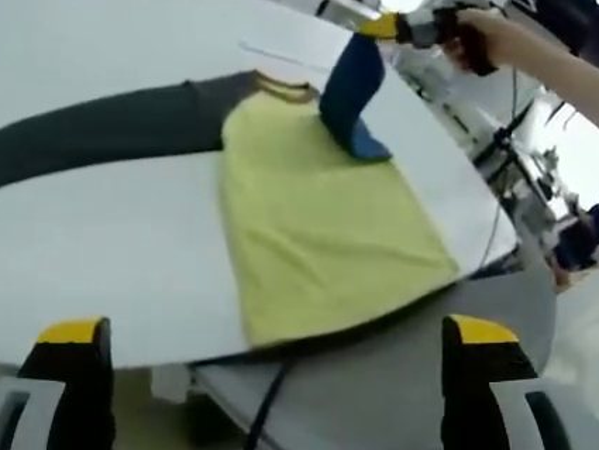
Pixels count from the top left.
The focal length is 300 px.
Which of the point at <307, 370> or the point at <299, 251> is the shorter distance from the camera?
the point at <307, 370>
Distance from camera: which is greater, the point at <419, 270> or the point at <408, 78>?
the point at <408, 78>
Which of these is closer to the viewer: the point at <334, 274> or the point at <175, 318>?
the point at <175, 318>
